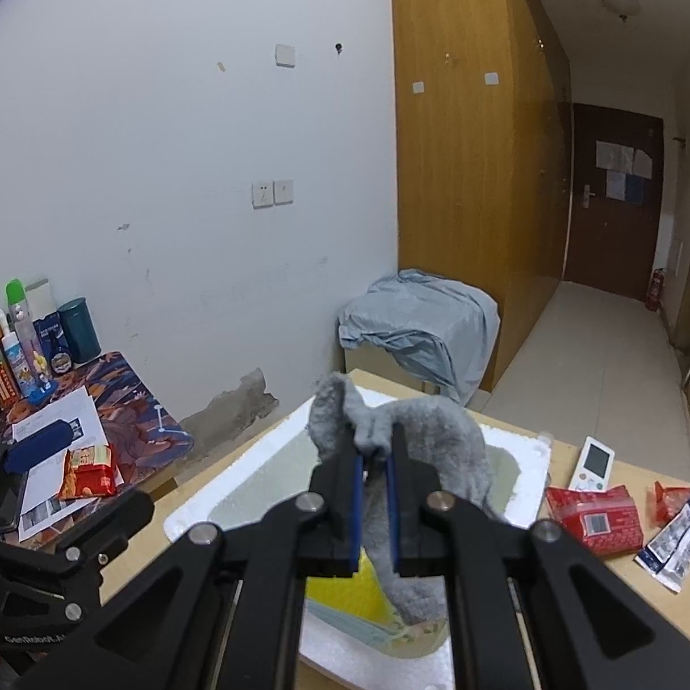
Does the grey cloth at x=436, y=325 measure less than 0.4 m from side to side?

no

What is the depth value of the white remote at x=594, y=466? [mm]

The camera is 343 mm from the white remote at x=594, y=466.

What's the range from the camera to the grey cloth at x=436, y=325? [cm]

The grey cloth at x=436, y=325 sits about 131.6 cm away.

